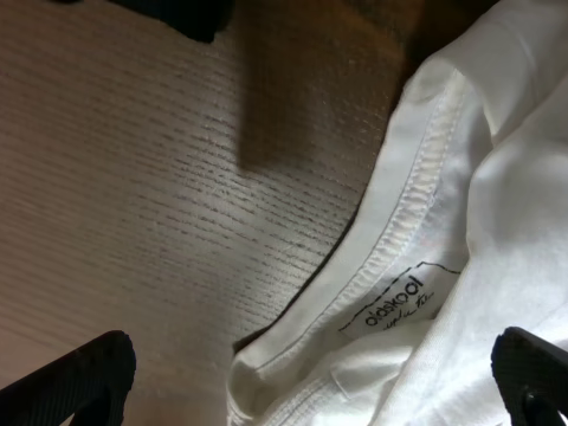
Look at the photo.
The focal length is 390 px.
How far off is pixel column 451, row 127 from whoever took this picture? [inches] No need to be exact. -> The camera is 5in from pixel column 451, row 127.
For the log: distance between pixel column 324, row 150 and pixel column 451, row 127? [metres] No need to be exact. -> About 0.04m.
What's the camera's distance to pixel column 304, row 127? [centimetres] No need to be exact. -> The depth is 13cm.
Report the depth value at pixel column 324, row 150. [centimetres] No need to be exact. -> I'd say 13cm.
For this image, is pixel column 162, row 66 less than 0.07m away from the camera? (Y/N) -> N.
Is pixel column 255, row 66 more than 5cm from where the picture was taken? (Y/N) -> Y.
